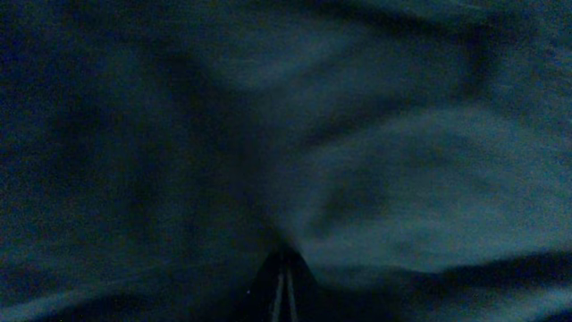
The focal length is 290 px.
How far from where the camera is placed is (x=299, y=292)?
0.065 meters
